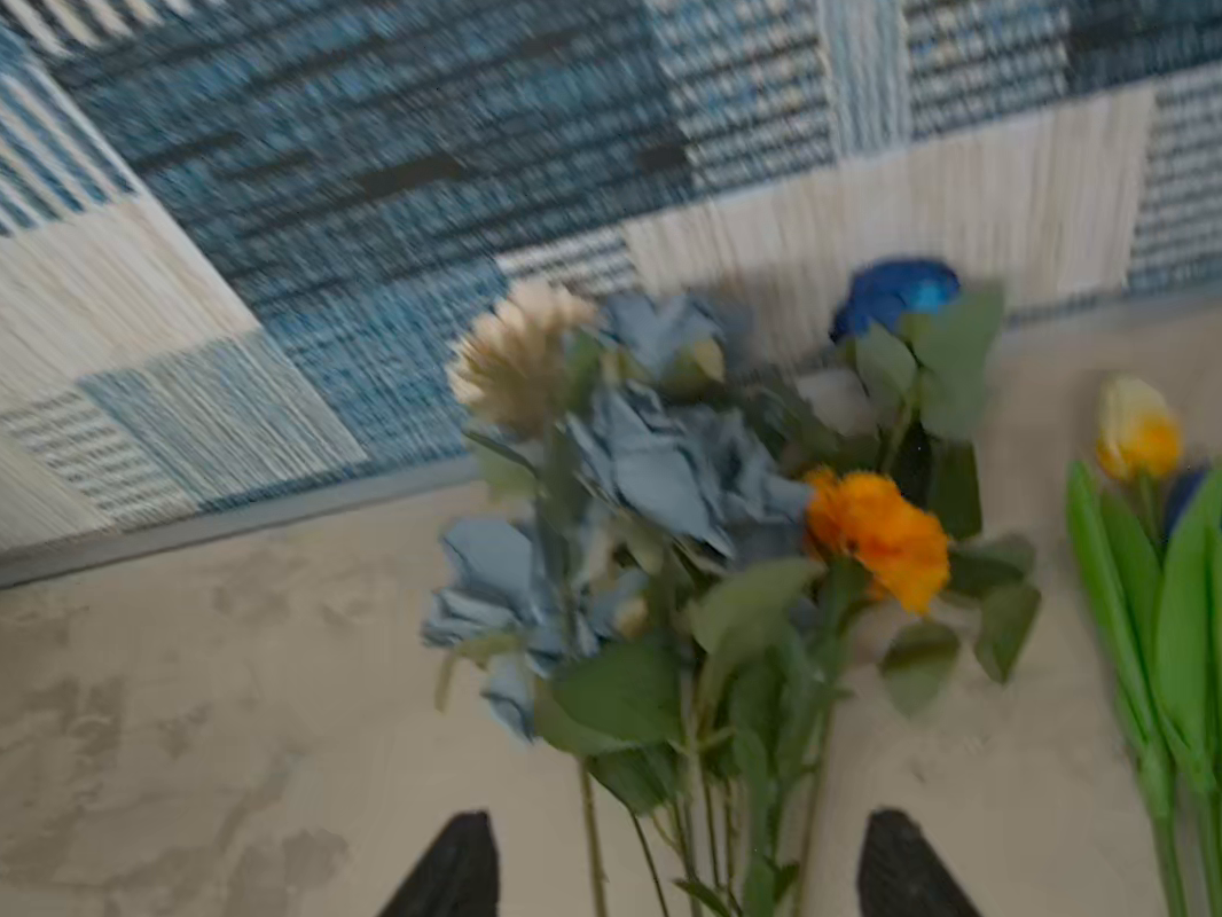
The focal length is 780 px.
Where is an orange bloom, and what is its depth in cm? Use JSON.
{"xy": [862, 522], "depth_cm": 29.3}
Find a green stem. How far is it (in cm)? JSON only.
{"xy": [1167, 837], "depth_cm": 27.1}
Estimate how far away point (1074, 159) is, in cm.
37.2
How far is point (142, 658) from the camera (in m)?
0.450
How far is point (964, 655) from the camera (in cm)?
32.5
